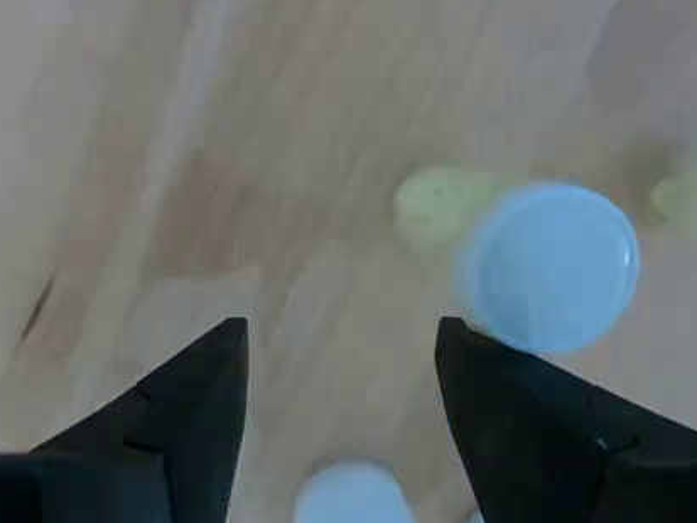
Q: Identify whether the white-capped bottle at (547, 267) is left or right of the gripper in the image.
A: Right, that's it.
